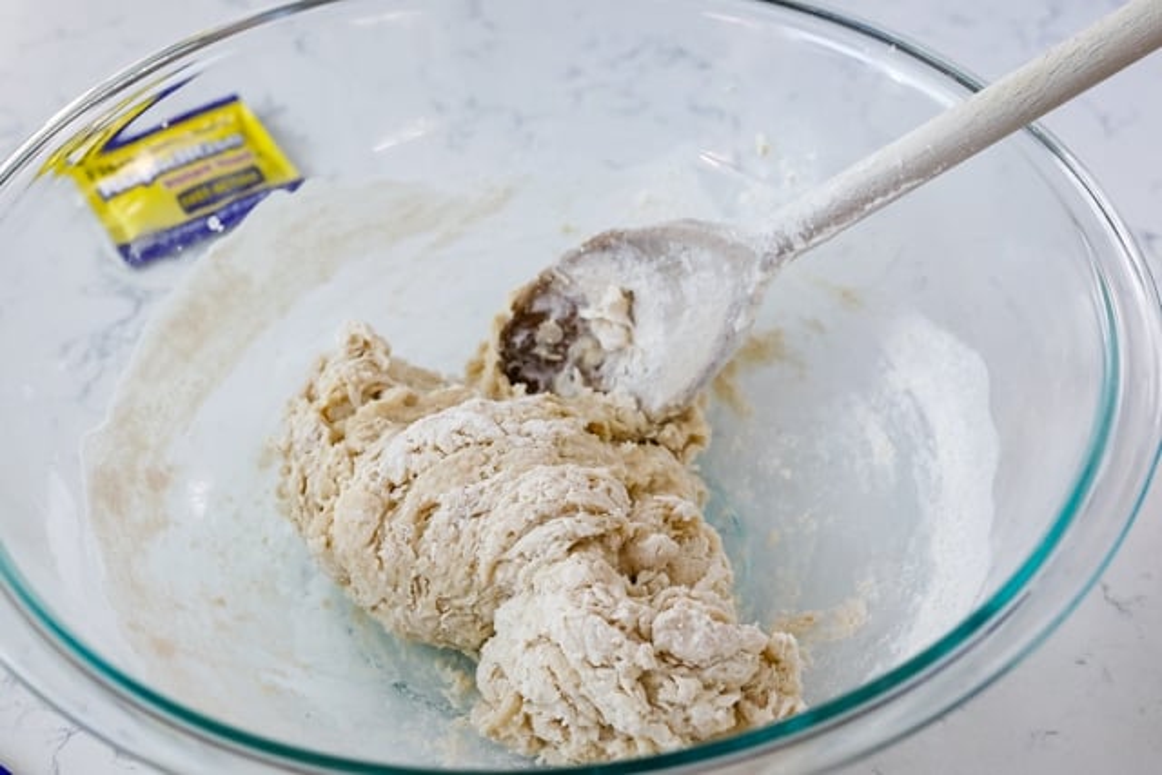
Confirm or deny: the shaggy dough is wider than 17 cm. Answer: no
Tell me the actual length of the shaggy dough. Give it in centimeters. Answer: 18.0
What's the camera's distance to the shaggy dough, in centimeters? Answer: 61.6
